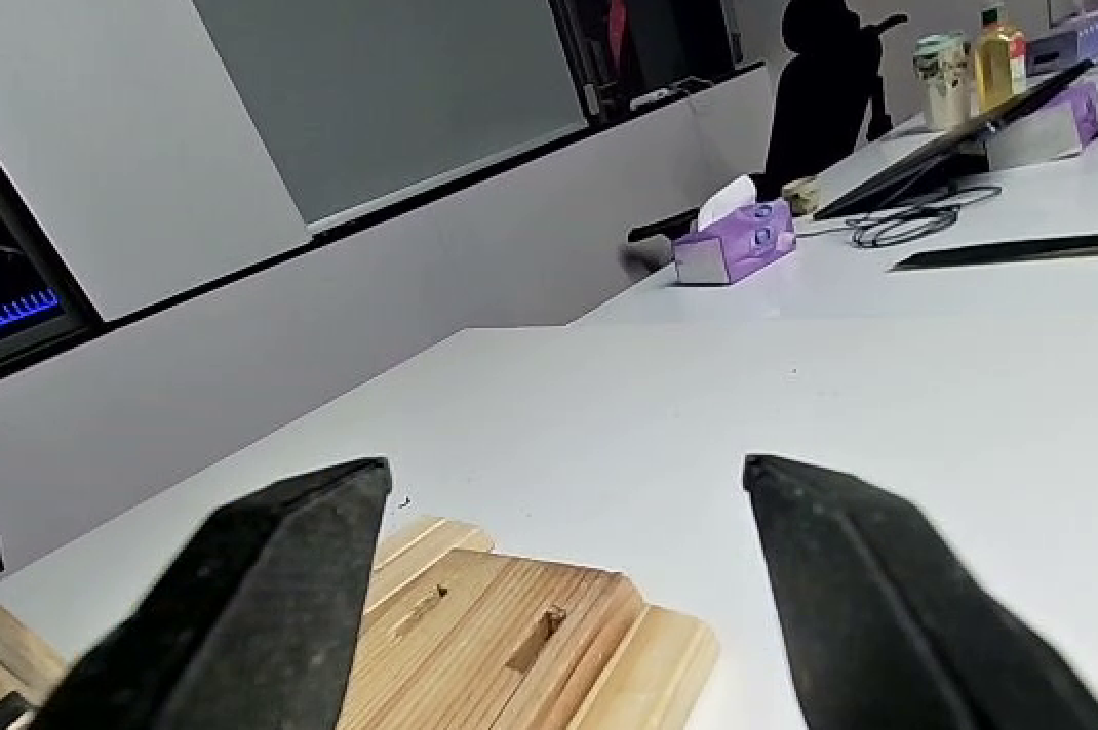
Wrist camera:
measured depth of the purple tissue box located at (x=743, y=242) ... 71.7 centimetres
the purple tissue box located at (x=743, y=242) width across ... 6.8 centimetres
